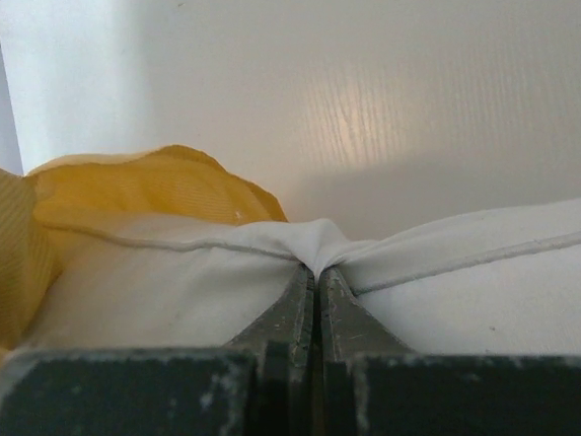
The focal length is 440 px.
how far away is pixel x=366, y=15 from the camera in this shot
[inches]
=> 10.5 in
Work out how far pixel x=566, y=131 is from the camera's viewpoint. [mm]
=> 202 mm
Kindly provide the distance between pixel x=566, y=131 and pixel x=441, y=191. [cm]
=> 7.0 cm
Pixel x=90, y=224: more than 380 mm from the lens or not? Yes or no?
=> no
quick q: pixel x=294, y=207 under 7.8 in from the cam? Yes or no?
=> no
